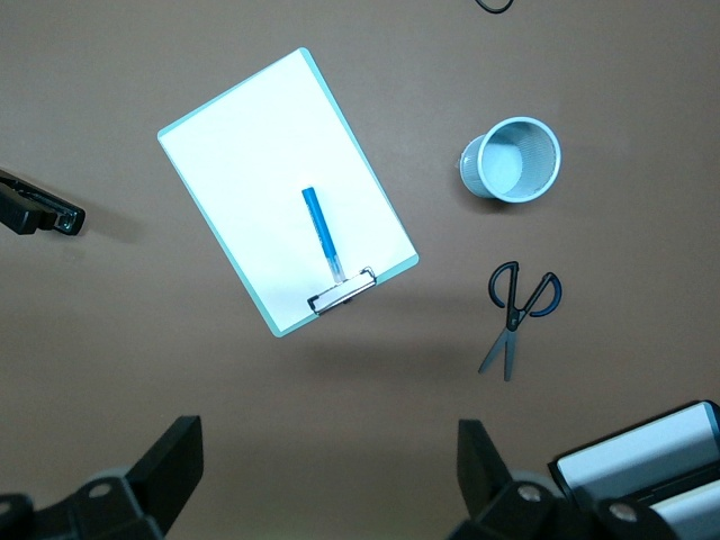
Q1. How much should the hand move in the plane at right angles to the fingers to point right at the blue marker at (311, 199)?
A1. left by 2.0 inches and up by 4.1 inches

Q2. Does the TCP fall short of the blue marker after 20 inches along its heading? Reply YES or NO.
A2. NO

